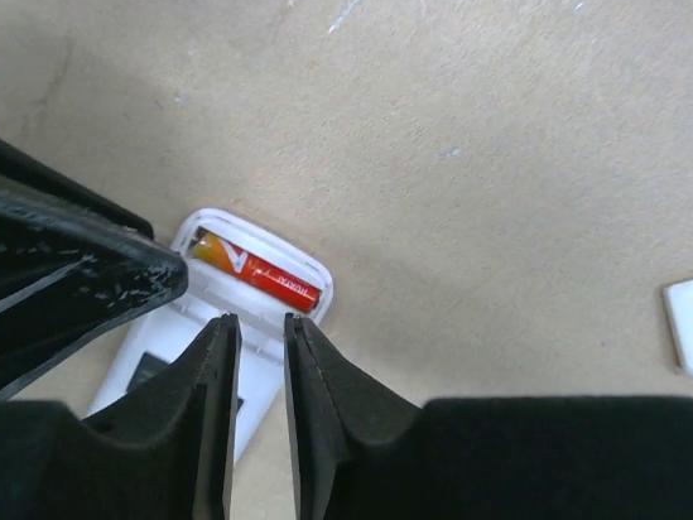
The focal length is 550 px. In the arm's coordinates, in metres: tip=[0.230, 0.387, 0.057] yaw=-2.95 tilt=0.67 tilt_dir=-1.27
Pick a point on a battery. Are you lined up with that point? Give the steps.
Battery: pixel (237, 261)
Going straight down, the gripper lands at: (270, 293)
Gap right in the picture ≈ -0.010 m
Gap up in the picture ≈ 0.010 m
Picture right, in the arm's axes = (cos(yaw), sin(yaw)) = (cos(-2.95), sin(-2.95)) = (-0.982, -0.190)
Picture up, in the arm's axes = (-sin(yaw), cos(yaw)) = (0.190, -0.982)
Move = gap right * picture right + gap up * picture up = -0.010 * (-0.982, -0.190) + 0.010 * (0.190, -0.982) = (0.012, -0.008) m
Target = tip + move = (0.230, 0.387) + (0.012, -0.008) = (0.242, 0.379) m
Distance to move = sqrt(0.012^2 + (-0.008)^2) = 0.014 m
Lined up (within 0.02 m)? 0.014 < 0.02, so yes
